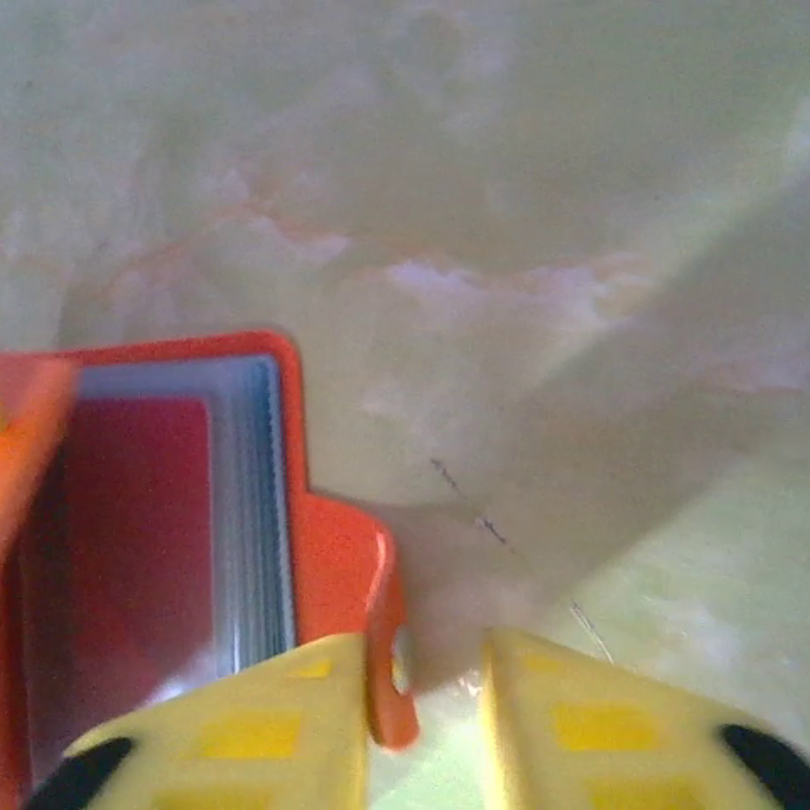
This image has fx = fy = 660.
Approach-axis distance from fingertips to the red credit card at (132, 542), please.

Approx. 4.0 centimetres.

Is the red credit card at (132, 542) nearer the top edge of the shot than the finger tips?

Yes.

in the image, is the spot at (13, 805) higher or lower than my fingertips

Lower.

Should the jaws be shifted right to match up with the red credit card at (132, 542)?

No.

